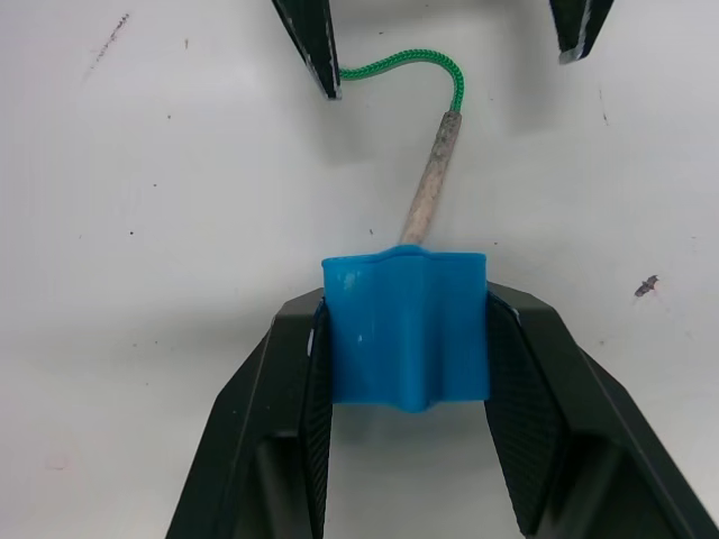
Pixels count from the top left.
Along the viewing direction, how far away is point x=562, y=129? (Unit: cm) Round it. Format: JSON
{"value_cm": 11}

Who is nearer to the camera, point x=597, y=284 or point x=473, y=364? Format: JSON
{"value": "point x=473, y=364"}

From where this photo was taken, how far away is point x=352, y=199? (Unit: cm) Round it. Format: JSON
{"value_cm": 11}

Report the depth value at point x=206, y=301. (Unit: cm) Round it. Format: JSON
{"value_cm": 10}

